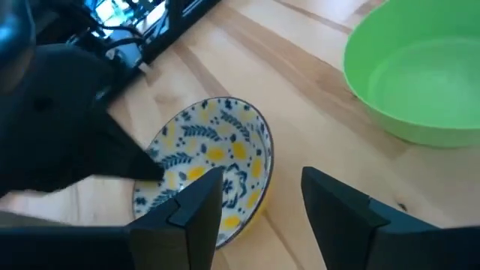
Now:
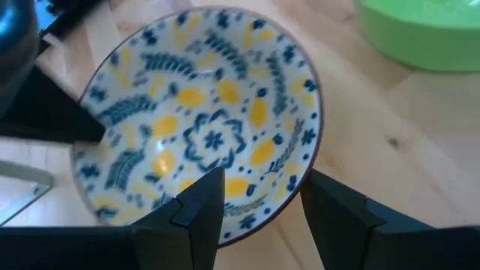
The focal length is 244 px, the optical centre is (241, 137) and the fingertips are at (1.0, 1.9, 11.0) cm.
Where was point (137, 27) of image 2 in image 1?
[174, 105]
